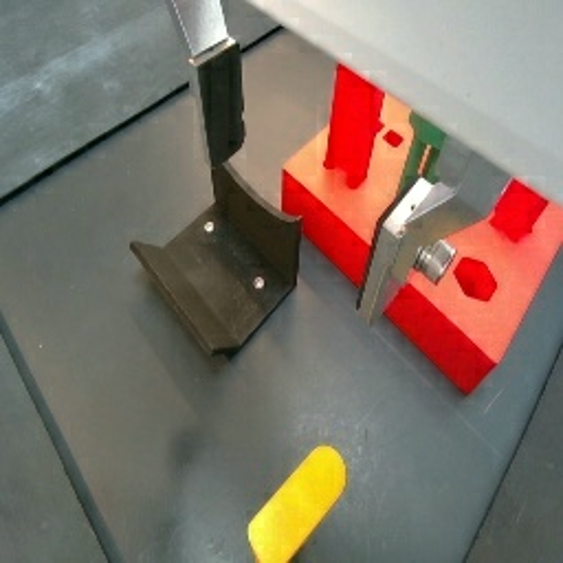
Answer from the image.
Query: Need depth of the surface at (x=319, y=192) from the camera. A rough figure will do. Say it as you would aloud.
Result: three hundred thirty-two millimetres
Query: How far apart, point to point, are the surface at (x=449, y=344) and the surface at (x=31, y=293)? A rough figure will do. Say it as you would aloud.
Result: three hundred ninety-one millimetres
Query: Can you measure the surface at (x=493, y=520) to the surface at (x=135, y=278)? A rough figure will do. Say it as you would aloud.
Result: three hundred forty-two millimetres
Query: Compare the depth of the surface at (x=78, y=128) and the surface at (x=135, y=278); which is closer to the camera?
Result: the surface at (x=135, y=278)
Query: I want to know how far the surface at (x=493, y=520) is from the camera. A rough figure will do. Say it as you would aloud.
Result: two hundred forty-five millimetres
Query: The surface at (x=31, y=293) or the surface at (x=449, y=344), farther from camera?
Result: the surface at (x=31, y=293)
